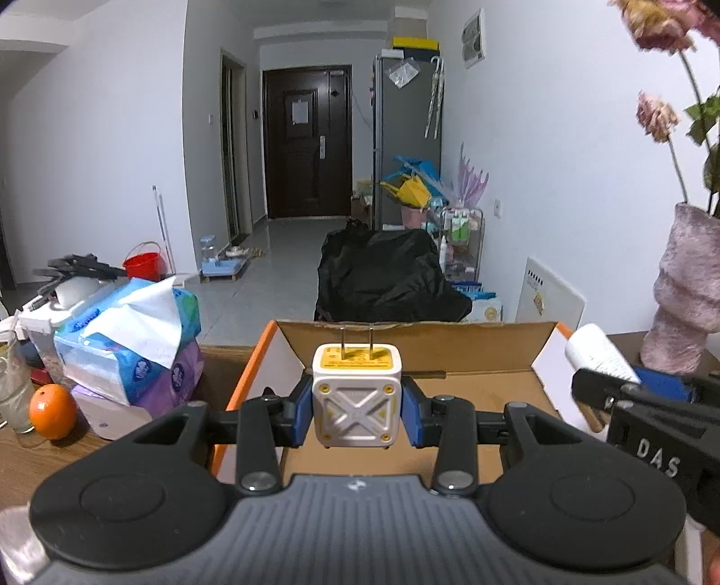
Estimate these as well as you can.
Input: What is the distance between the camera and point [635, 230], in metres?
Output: roughly 0.648 metres
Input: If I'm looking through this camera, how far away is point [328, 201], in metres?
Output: roughly 4.392 metres
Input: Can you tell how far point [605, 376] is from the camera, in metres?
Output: roughly 0.128 metres
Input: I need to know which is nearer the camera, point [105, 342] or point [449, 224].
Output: point [105, 342]
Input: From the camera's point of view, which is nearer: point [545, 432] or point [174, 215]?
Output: point [545, 432]
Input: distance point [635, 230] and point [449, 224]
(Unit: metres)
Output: roughly 1.129 metres
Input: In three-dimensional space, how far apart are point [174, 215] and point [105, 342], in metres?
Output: roughly 2.472 metres
